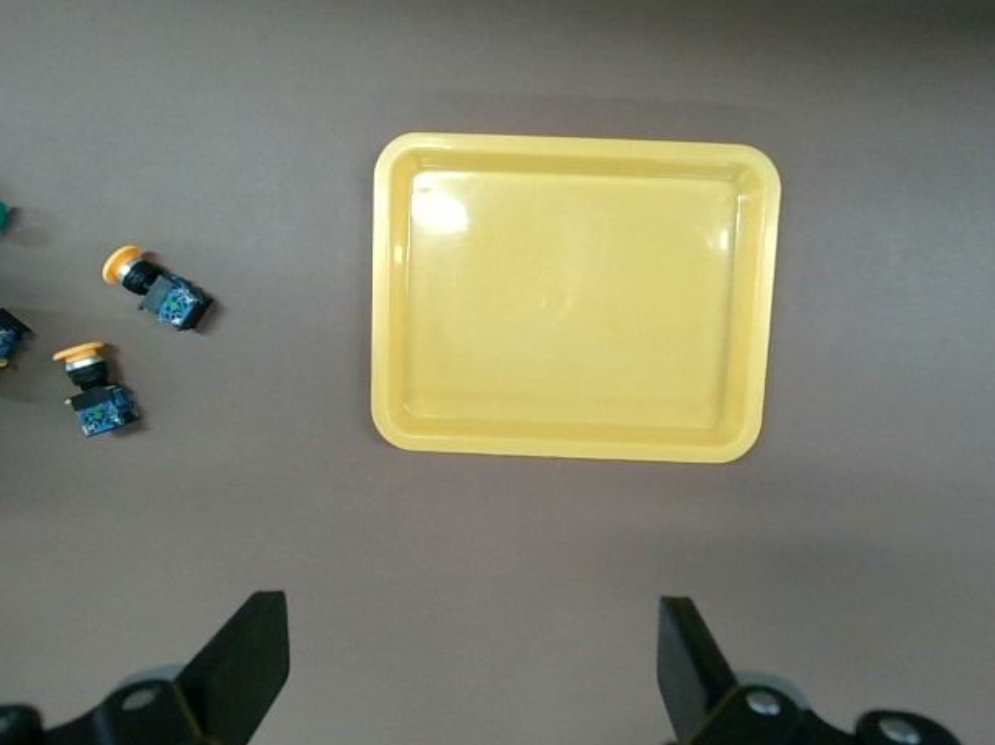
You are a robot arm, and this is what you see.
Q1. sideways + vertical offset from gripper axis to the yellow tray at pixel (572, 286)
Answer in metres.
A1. Right 0.060 metres; up 0.095 metres

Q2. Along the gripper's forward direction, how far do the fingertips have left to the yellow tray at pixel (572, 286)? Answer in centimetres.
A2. 40.6 centimetres

